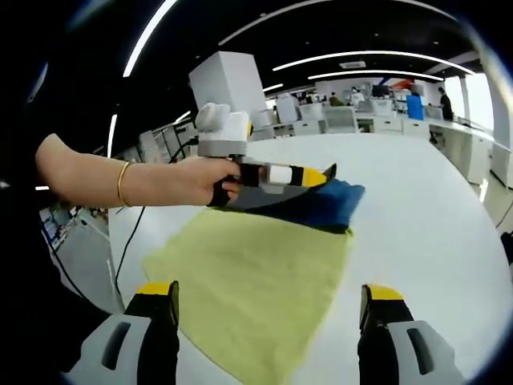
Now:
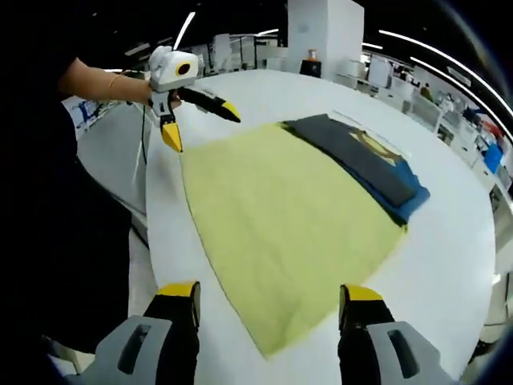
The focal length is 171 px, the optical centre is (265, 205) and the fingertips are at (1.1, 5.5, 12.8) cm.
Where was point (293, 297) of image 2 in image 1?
[270, 342]
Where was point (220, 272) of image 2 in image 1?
[200, 344]
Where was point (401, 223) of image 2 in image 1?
[343, 229]
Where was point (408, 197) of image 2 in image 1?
[342, 204]
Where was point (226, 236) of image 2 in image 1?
[195, 315]
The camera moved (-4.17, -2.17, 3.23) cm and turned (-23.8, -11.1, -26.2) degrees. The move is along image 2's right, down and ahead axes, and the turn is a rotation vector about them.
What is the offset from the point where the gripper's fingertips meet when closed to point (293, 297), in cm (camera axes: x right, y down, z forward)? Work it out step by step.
Same point in image 1: (270, 342)
Lens distortion: too large to triangulate
Depth ~ 14.4 cm
Right of the camera ~ 2.6 cm
Down from the camera ~ 8.8 cm
From the fingertips = (right, down, depth) - fingertips = (2.6, 8.8, 14.4) - (1.1, 5.5, 12.8) = (1.5, 3.3, 1.6) cm
Is that point where the fingertips would close? no
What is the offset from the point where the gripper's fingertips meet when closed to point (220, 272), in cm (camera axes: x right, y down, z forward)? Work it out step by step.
Same point in image 1: (200, 344)
Lens distortion: too large to triangulate
Depth ~ 16.1 cm
Right of the camera ~ -4.7 cm
Down from the camera ~ 6.9 cm
From the fingertips = (right, down, depth) - fingertips = (-4.7, 6.9, 16.1) - (1.1, 5.5, 12.8) = (-5.8, 1.4, 3.3) cm
Is that point where the fingertips would close? no
